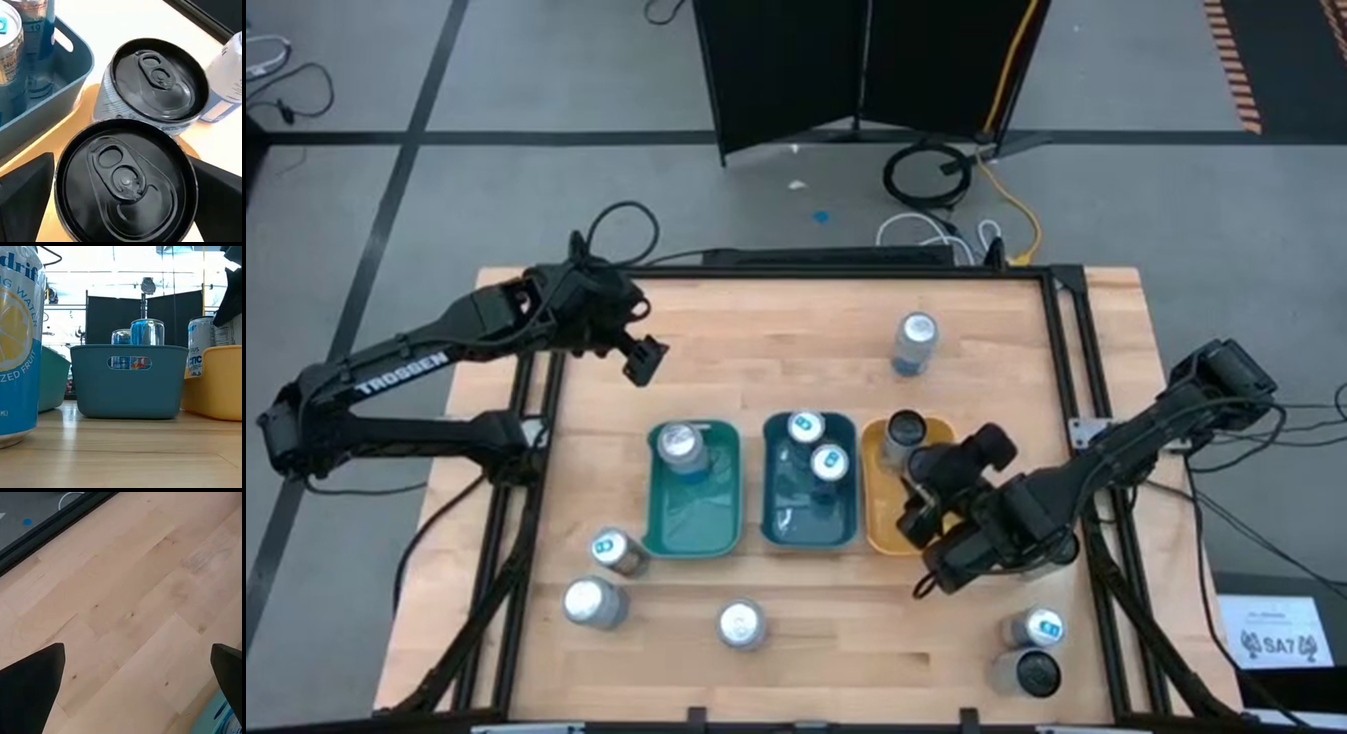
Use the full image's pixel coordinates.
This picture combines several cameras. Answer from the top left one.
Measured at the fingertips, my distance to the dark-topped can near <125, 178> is 3.2 cm.
